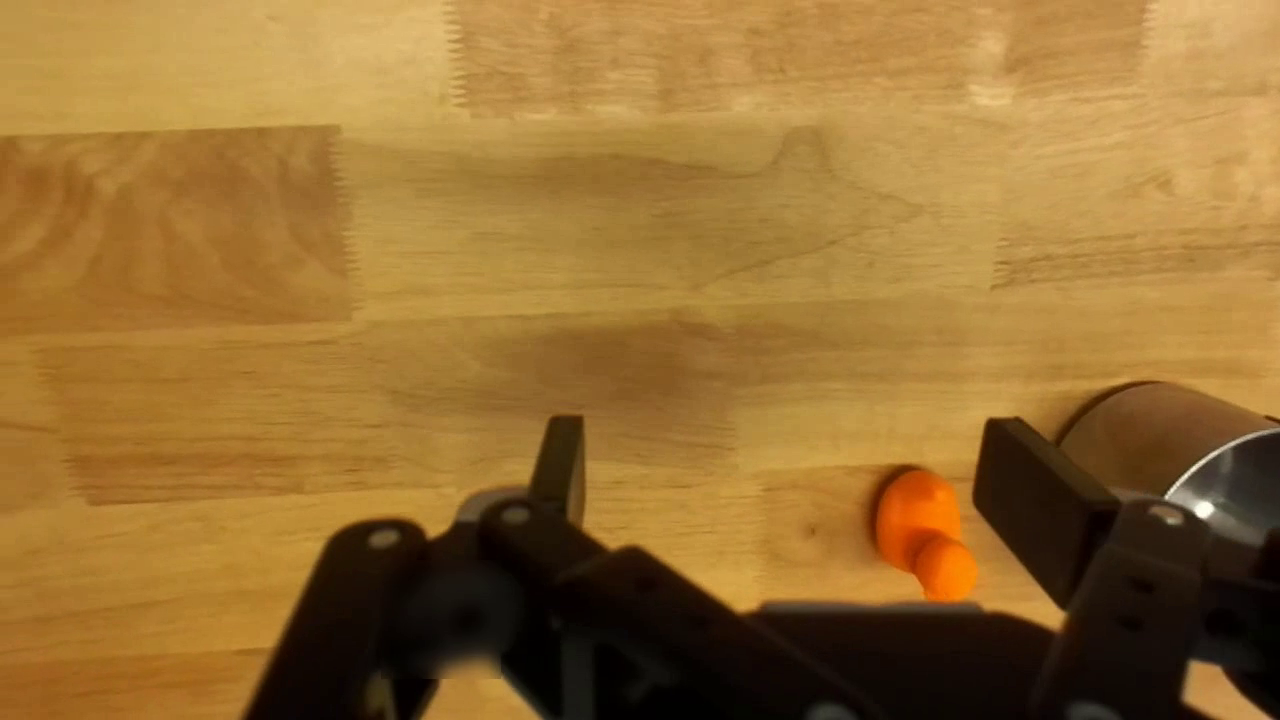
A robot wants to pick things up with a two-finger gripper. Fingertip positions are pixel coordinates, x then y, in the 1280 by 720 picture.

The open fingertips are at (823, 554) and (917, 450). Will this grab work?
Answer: No

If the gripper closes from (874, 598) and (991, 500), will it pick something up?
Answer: Yes

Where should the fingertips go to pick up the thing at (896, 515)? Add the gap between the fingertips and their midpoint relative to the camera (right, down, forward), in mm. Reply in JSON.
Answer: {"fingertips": [[874, 560], [973, 518]], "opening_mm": 46, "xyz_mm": [123, 78, 322]}

